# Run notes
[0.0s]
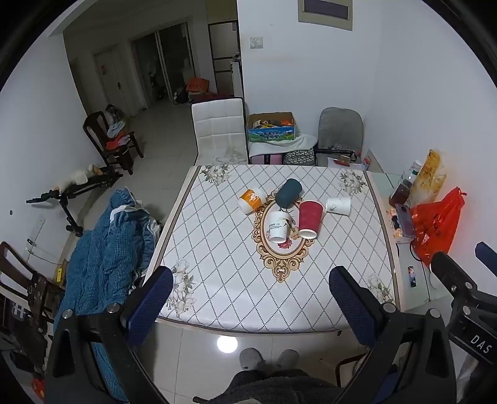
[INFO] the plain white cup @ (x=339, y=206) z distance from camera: 663 mm
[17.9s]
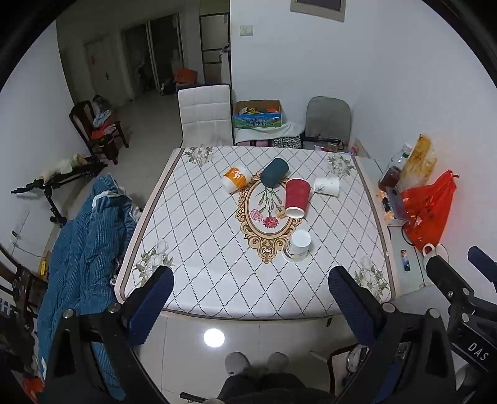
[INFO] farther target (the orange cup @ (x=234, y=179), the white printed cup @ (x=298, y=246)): The orange cup
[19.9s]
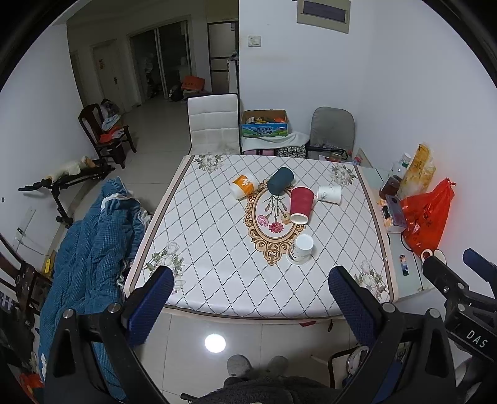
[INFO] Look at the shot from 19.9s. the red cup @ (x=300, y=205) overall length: 137 mm
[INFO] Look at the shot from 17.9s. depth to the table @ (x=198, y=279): 498 mm
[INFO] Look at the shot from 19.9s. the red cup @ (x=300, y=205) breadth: 80 mm
